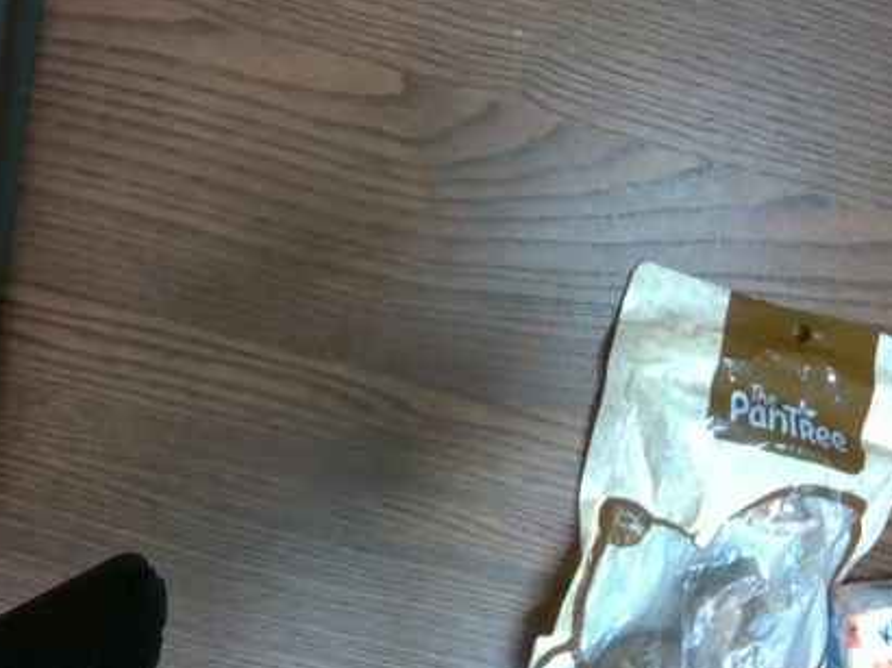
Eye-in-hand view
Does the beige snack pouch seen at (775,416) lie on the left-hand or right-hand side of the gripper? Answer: Right
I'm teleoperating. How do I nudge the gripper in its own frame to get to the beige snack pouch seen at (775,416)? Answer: Right: 10.2 cm, down: 8.0 cm, forward: 17.6 cm
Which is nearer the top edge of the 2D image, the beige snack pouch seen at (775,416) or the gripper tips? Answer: The beige snack pouch seen at (775,416)
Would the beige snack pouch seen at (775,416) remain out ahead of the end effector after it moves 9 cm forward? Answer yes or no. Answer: Yes
